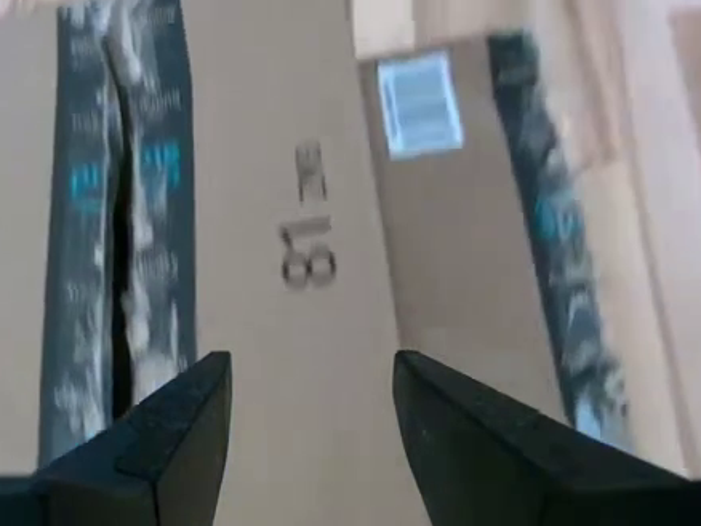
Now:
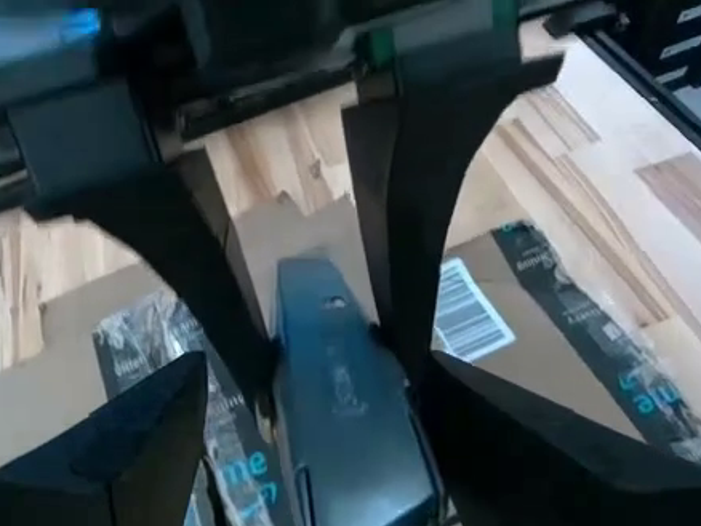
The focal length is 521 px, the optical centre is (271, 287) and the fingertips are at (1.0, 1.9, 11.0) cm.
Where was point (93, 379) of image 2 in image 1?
[52, 53]
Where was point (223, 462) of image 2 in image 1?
[143, 141]
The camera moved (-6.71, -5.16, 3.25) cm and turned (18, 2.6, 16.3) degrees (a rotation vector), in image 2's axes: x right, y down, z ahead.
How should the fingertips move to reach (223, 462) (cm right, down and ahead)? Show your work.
Same point in image 1: (143, 141)
Lens distortion: small
Without the rotation = (143, 141) rotated by (-18, -2.6, -16.3) degrees = (109, 350)
Disparity in x = 109 − 223 = -114 px
Pixels from centre = 109 − 271 = -162 px
Depth = (focal length × move right − pixels from centre × move ahead) / disparity = (521 × (-6.71) − (-162) × 3.25) / (-114) = (-3495.91 − (-526.5)) / (-114) = -2969.41 / (-114) = 26.0 cm
Right of the camera = (x − centre x) × depth / focal length = (223 − 271) × 26.0 / 521 = -2.4 cm
Down from the camera = (y − centre y) × depth / focal length = (462 − 287) × 26.0 / 521 = 8.7 cm
Offset = (right, down, depth) − fingertips = (-2.4, 8.7, 26.0) − (1.0, 1.9, 11.0) = (-3.4, 6.8, 15.0) cm
Between the fingers? no
